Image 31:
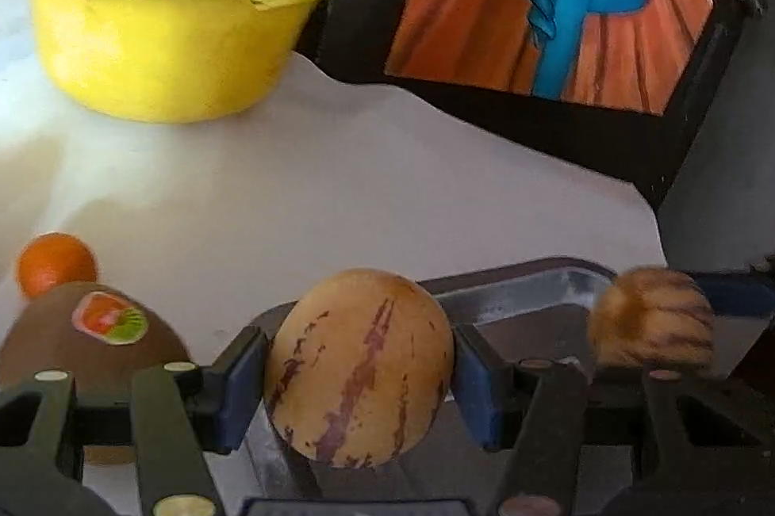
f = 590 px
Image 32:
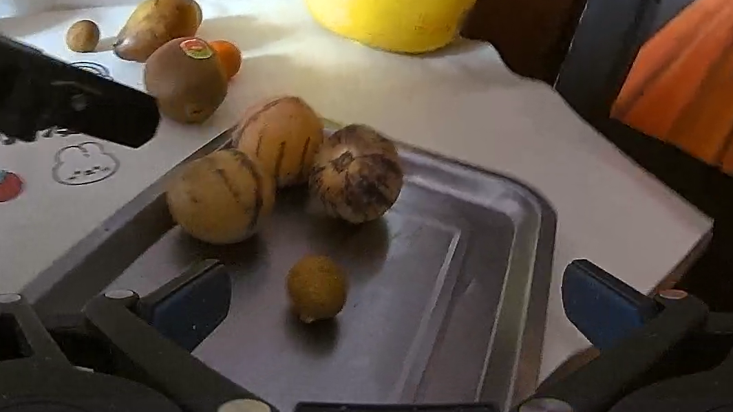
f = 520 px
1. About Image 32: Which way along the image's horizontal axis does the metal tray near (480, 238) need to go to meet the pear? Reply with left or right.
Left
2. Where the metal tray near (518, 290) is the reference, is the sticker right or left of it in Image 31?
Left
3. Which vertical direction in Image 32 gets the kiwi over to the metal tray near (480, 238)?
Down
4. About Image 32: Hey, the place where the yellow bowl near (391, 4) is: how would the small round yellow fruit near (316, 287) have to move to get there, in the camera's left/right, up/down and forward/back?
Right by 28 mm, then up by 181 mm, then forward by 237 mm
